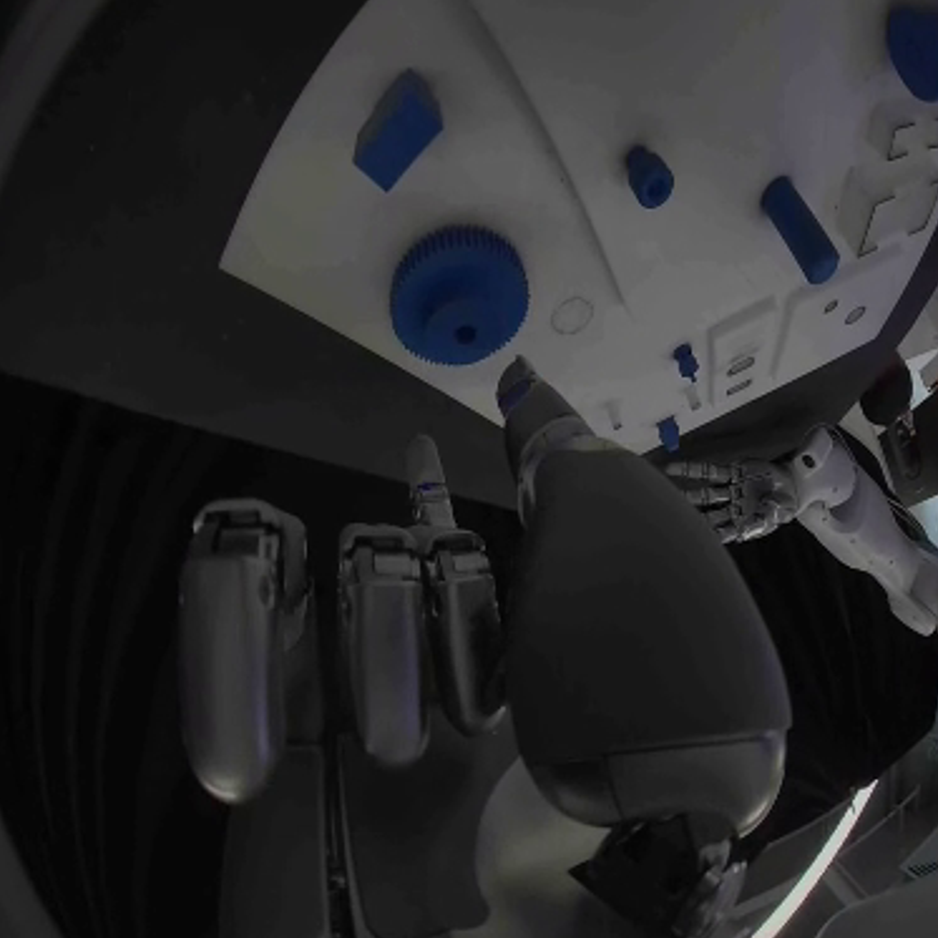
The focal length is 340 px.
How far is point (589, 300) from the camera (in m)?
0.165
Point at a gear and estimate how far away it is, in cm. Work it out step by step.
Location: (456, 295)
Opposite edges: (458, 225), (458, 365)
Apparent size = 365 - 225 = 140 px
Physical size ≈ 5.2 cm
Depth = focal length * physical size / apparent size = 340 * 5.2 / 140 = 12.6 cm
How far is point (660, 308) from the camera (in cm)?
17.7
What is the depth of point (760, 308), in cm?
17.9
